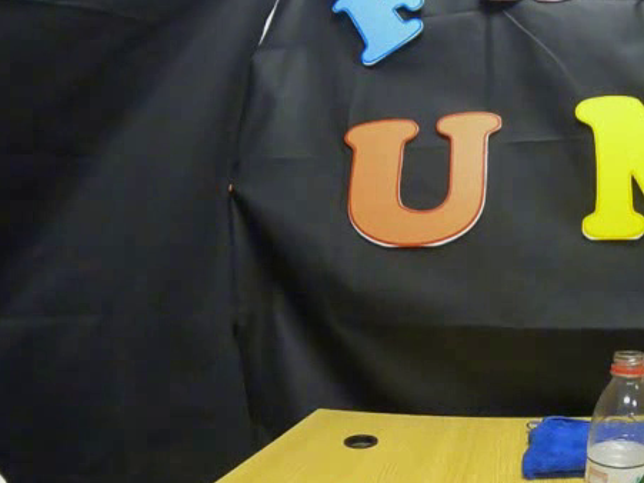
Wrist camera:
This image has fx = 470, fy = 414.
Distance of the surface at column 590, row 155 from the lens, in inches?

25.2 in

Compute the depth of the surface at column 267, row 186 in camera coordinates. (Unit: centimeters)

91.3 cm

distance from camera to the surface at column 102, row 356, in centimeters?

71.2 cm

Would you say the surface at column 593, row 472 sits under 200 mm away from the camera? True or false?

False

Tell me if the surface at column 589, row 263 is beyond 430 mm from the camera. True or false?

True

